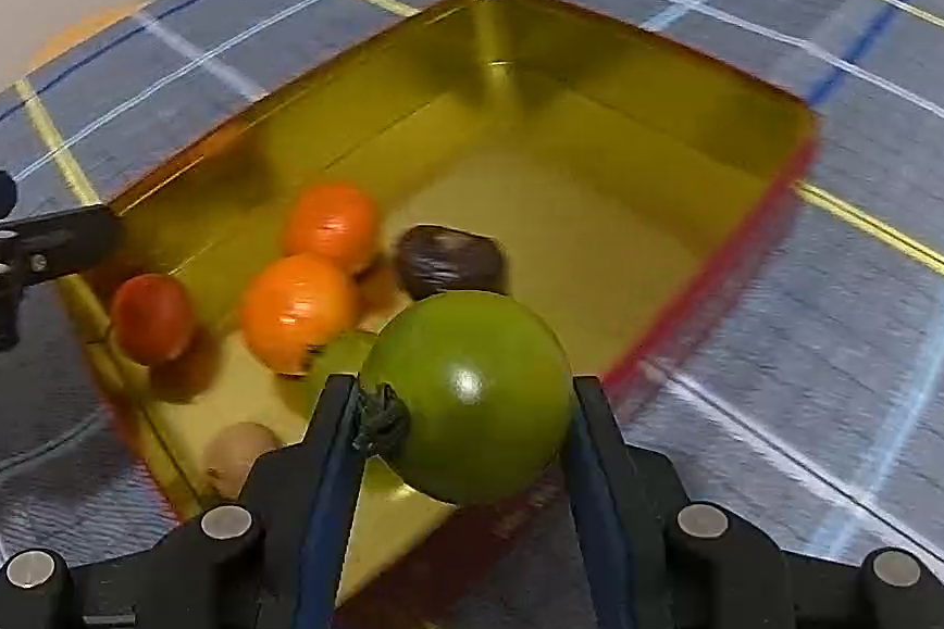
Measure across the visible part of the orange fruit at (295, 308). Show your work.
True size ≈ 4.0 cm
Edge pixels: (251, 350), (340, 268)
Size in the image = √((340 − 251)² + (350 − 268)²) = 121 px
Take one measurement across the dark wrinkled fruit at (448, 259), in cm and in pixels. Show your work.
True size ≈ 3.5 cm
Edge pixels: (396, 263), (503, 256)
Size in the image = √((503 − 396)² + (263 − 256)²) = 107 px
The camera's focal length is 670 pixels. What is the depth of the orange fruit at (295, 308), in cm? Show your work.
Distance = focal length × true size ÷ size in the image = 670 × 4.0 ÷ 121 = 22.1 cm
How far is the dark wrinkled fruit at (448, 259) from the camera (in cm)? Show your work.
Distance = focal length × true size ÷ size in the image = 670 × 3.5 ÷ 107 = 21.9 cm
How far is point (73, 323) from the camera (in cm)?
19.0
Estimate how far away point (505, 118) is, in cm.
30.5
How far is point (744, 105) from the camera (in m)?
0.237
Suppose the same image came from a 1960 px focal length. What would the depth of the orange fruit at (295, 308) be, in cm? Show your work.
Distance = focal length × true size ÷ size in the image = 1960 × 4.0 ÷ 121 = 64.8 cm
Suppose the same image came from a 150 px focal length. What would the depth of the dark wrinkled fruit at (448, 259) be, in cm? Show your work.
Distance = focal length × true size ÷ size in the image = 150 × 3.5 ÷ 107 = 4.9 cm
